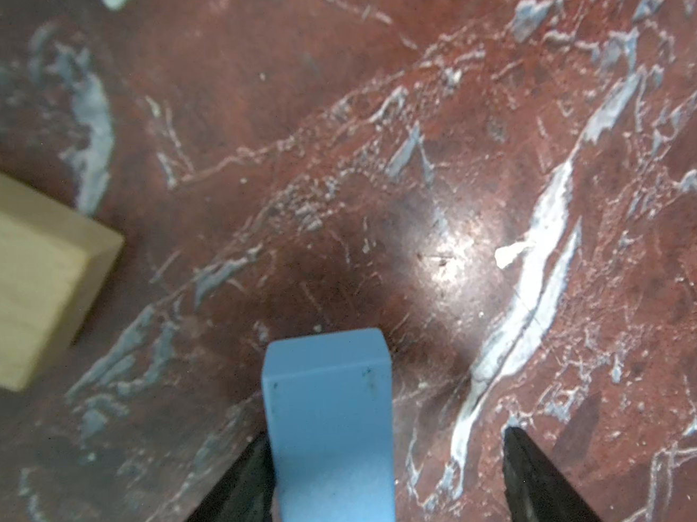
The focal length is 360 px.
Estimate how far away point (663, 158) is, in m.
0.103
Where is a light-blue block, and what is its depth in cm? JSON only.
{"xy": [325, 373], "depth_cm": 8.2}
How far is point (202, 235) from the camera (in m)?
0.081
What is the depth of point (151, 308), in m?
0.082
